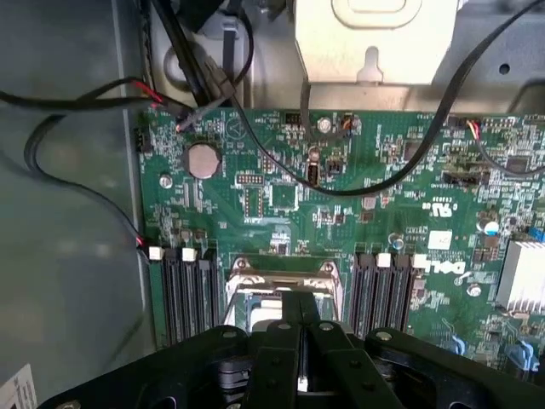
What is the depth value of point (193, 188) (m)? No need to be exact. 0.21
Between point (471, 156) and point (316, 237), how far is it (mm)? 101
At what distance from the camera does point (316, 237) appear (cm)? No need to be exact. 21
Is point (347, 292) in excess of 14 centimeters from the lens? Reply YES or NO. YES
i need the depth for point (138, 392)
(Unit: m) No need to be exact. 0.08
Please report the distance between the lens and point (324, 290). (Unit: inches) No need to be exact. 8
